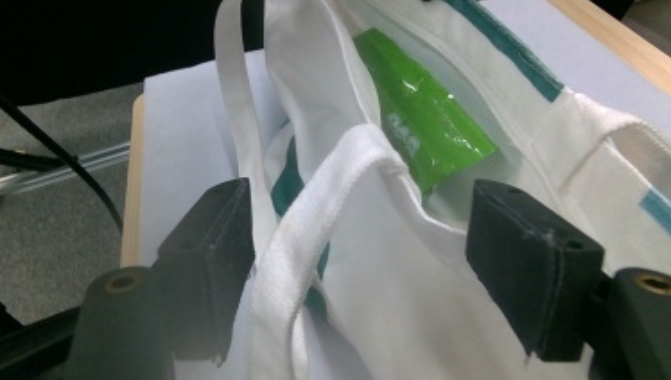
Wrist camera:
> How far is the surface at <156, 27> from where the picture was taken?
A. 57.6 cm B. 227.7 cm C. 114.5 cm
C.
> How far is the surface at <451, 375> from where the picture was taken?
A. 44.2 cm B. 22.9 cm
B.
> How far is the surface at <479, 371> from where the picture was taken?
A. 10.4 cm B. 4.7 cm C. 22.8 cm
C.
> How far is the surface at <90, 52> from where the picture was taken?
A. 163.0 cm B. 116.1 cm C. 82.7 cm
B.
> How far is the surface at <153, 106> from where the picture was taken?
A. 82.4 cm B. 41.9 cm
B.
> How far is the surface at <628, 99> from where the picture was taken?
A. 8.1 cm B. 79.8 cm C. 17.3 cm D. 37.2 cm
D.
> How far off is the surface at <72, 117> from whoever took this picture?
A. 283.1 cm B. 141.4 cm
B.
